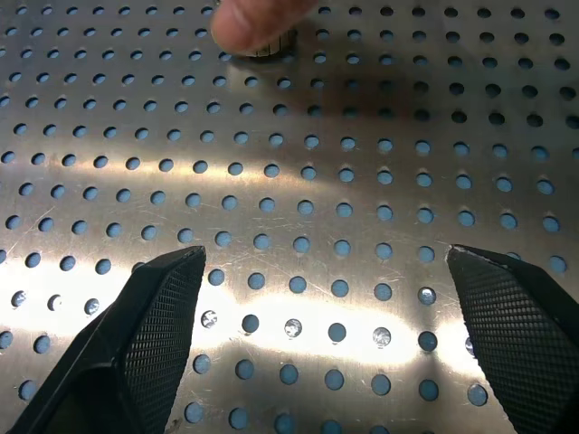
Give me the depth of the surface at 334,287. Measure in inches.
5.2 inches
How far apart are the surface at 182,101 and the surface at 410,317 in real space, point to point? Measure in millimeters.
137 millimeters
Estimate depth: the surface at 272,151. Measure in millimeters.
155 millimeters
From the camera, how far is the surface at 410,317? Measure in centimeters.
12.6 centimeters
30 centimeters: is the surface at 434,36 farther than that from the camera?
no
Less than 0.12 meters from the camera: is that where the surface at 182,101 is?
no
